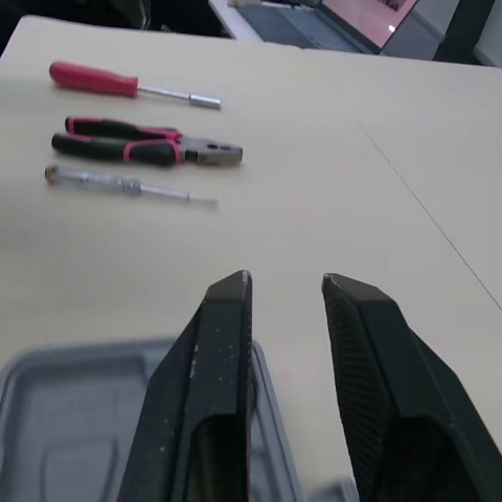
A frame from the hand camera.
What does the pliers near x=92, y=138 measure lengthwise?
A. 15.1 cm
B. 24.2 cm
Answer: A.
